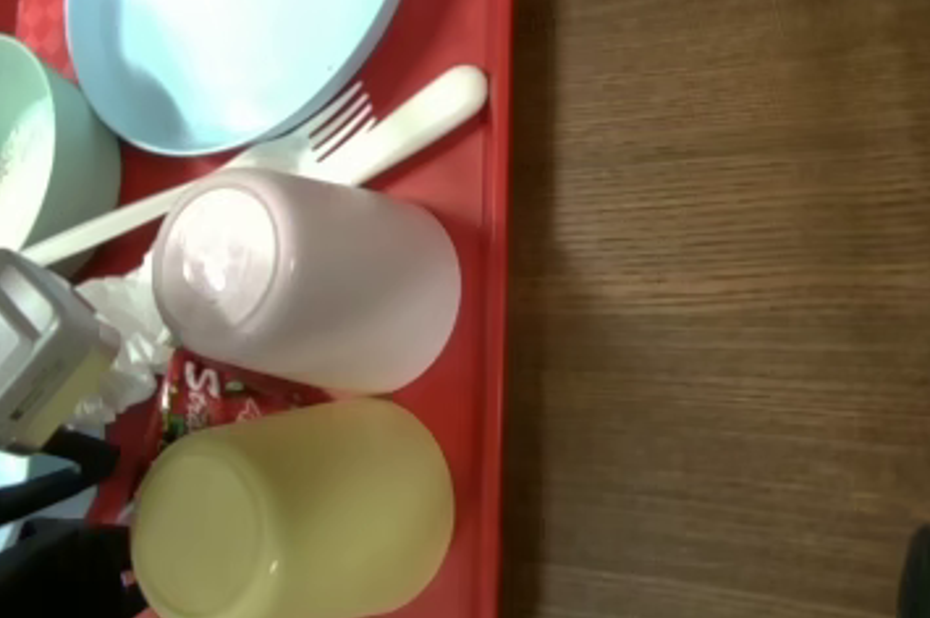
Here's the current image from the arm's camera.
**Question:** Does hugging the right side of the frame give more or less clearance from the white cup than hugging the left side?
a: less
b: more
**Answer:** b

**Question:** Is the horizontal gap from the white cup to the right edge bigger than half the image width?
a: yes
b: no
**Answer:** a

